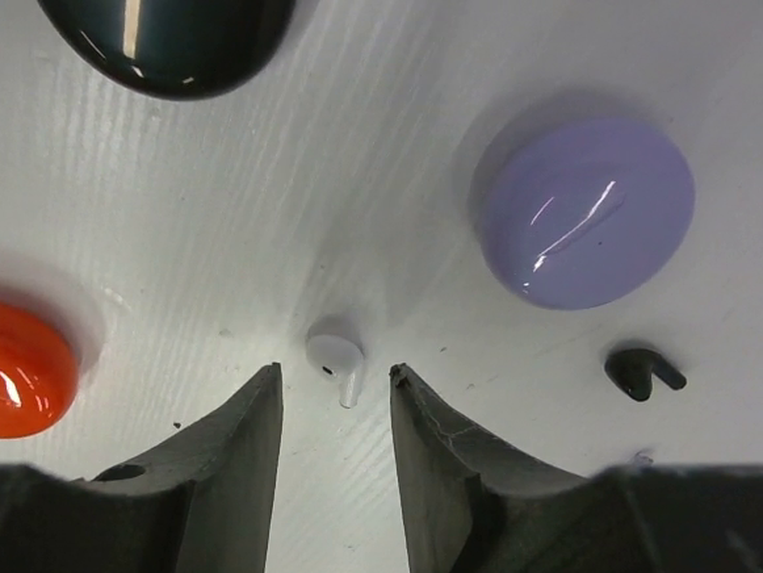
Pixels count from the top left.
Do you know how wide the white earbud is?
Answer: 1.5 cm
What depth does the camera see the white earbud at?
A. 28.4 cm
B. 16.6 cm
Answer: B.
